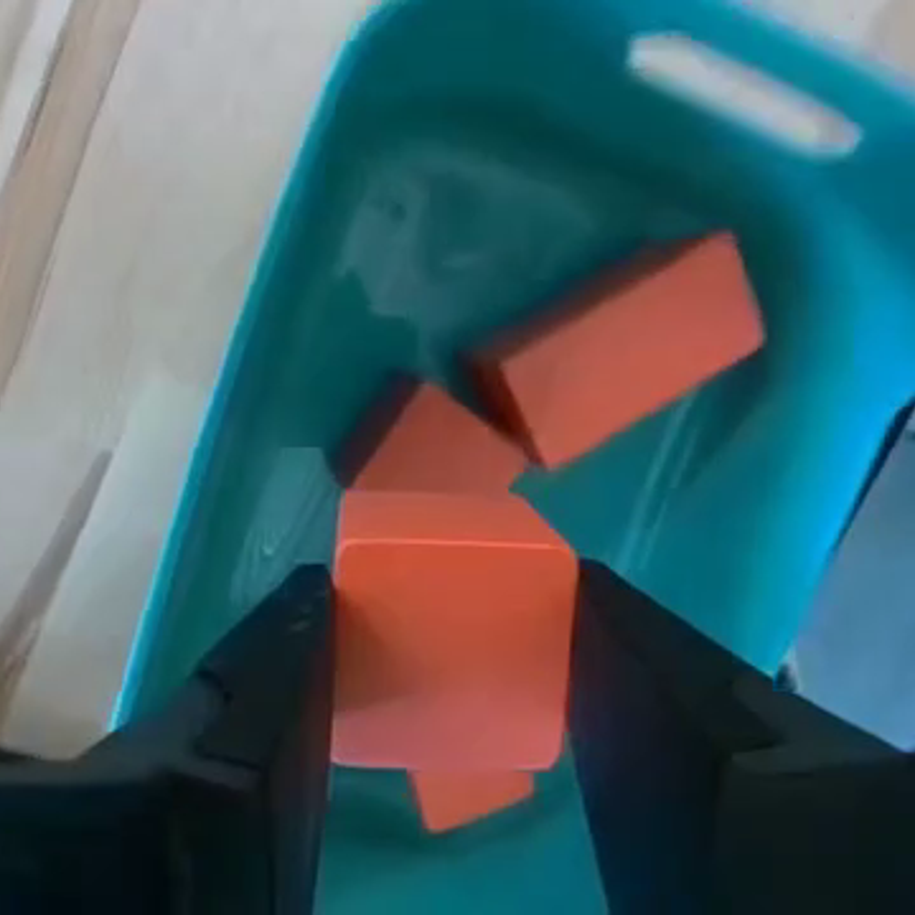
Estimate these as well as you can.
Which direction, right or left as seen in the image, should the orange block at x=657, y=329 be nudged to get it farther from the orange-red block at x=458, y=796?
=> right
If a person has spotted the orange-red block at x=458, y=796, is looking rightward in the picture the right advice for finding the orange block at x=657, y=329?
=> yes
